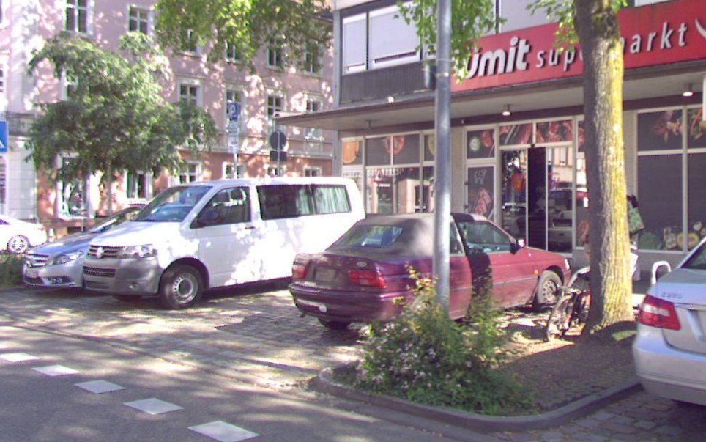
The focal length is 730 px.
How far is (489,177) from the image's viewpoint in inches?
659

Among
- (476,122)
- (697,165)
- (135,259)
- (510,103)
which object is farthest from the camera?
(476,122)

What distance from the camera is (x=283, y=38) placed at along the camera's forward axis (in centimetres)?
3571

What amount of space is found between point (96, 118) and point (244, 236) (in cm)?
674

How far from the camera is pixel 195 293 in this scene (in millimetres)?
11601

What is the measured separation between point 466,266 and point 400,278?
1.11 m

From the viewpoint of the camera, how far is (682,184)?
1299 cm

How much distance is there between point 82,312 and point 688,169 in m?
10.5

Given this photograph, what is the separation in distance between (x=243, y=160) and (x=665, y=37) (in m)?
30.5

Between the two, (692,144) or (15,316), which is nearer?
(15,316)

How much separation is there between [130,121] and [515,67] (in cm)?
835

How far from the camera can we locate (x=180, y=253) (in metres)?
11.4

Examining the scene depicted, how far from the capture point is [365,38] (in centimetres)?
2006

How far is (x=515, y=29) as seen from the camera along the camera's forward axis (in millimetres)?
13429

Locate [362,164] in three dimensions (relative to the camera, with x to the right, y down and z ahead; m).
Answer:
(0.29, -1.50, 20.16)

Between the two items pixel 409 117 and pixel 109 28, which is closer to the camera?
pixel 409 117

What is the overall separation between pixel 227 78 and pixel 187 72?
7.05ft

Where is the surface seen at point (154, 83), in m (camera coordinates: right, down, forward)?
(-4.66, -3.22, 18.32)

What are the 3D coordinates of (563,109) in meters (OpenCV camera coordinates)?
(4.48, -2.30, 15.03)

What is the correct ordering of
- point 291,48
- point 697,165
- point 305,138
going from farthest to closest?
1. point 305,138
2. point 291,48
3. point 697,165

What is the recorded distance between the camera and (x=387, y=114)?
17.8m

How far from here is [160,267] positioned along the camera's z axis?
11.3m

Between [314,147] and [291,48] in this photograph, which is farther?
[314,147]
